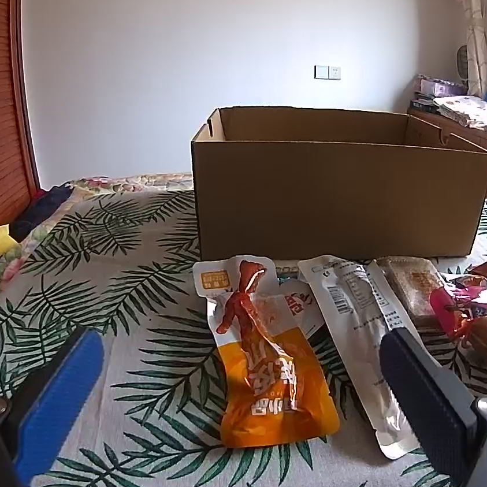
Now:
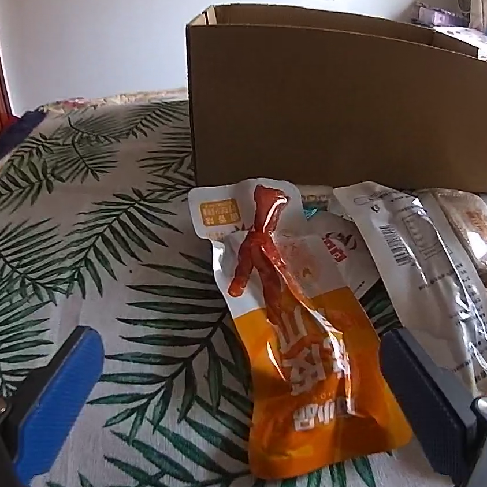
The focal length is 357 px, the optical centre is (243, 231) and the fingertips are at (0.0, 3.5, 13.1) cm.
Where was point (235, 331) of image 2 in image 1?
[219, 356]
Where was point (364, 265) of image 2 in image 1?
[315, 314]
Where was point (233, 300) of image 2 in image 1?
[219, 336]
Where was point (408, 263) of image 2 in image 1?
[347, 311]
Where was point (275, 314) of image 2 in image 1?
[247, 345]
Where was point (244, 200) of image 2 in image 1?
[232, 271]
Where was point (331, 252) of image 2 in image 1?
[291, 306]
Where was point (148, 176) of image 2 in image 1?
[165, 253]
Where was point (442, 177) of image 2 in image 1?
[402, 246]
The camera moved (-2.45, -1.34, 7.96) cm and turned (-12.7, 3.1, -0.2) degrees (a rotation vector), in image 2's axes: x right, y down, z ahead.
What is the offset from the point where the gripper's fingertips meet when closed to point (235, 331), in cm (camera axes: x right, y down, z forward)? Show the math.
In image 1: (219, 356)
Lens distortion: too large to triangulate
Depth by eye ≈ 16.7 cm
Right of the camera = (x - centre x) * depth / focal length = (235 - 243) * 16.7 / 357 = -0.4 cm
Down from the camera = (y - centre y) * depth / focal length = (331 - 231) * 16.7 / 357 = 4.7 cm
Offset = (right, down, depth) - fingertips = (-0.4, 4.7, 16.7) - (0.0, 3.5, 13.1) = (-0.4, 1.2, 3.6) cm
Between the fingers? no
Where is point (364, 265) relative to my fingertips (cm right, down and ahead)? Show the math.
In image 1: (315, 314)
Lens distortion: small
With the camera's turn undone = (315, 314) rotated by (12.7, -3.1, 0.2) degrees = (293, 233)
Shift in x = 293 - 364 = -71 px
Pixels from centre = 293 - 243 = 50 px
Depth = (focal length * move right - pixels from centre * move ahead) / shift = (357 * (-2.45) - 50 * 7.96) / (-71) = (-874.65 - 398) / (-71) = -1272.65 / (-71) = 17.9 cm
Right of the camera ≈ 6.4 cm
Down from the camera ≈ 1.8 cm
Offset = (right, down, depth) - fingertips = (6.4, 1.8, 17.9) - (0.0, 3.5, 13.1) = (6.4, -1.7, 4.8) cm
Between the fingers? no
